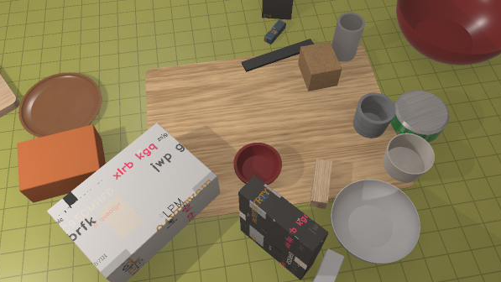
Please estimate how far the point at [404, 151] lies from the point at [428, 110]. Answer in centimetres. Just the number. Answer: 7.5
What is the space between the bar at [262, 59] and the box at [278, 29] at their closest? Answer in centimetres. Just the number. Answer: 2.0
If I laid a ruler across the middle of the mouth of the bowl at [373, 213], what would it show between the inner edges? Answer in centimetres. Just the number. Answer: 12.0
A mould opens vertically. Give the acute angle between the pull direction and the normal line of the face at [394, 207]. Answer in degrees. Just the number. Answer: 29
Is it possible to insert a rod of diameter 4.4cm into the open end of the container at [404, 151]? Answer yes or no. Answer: Yes
